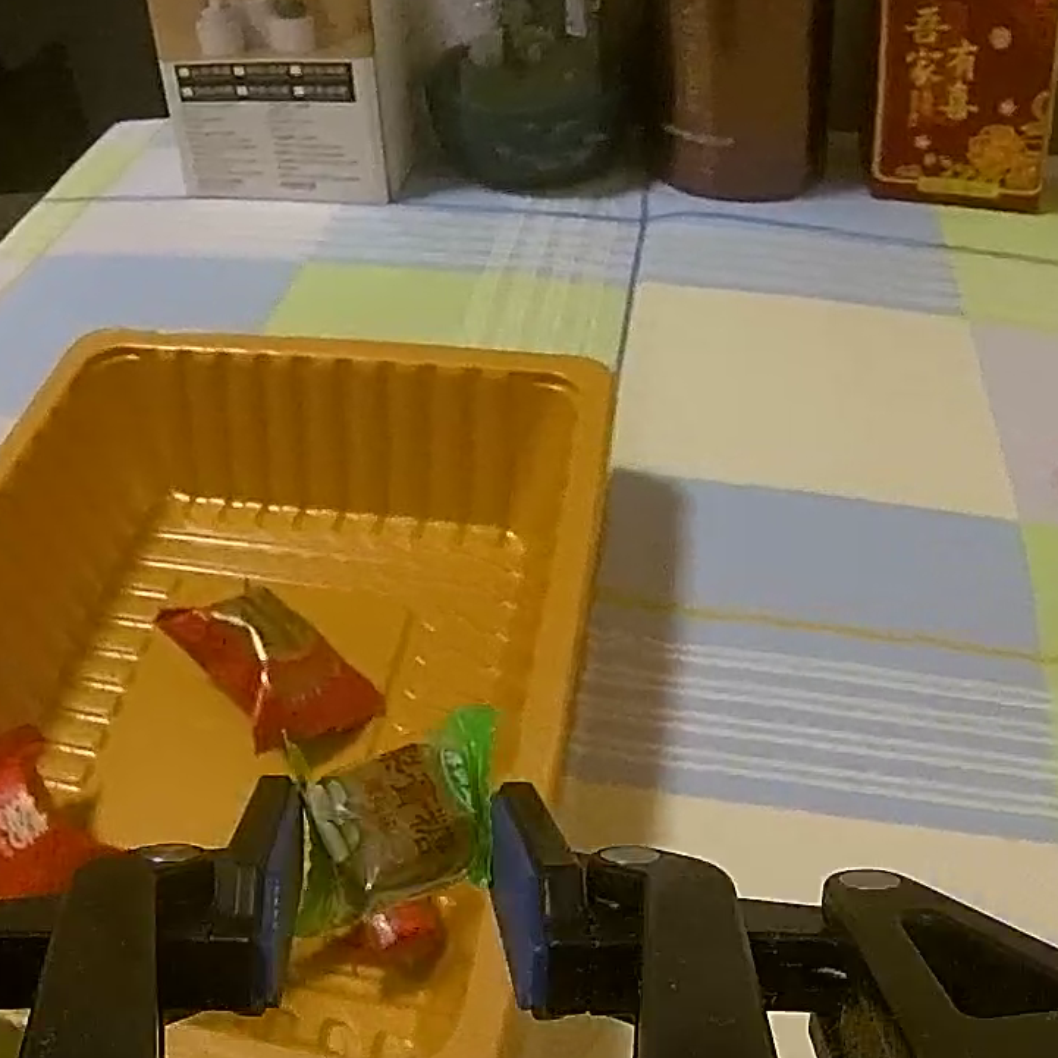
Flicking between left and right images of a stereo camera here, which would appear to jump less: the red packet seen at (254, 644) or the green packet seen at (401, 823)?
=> The red packet.
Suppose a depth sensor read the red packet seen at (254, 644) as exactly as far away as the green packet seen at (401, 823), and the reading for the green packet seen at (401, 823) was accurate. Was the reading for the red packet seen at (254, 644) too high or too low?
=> Too low.
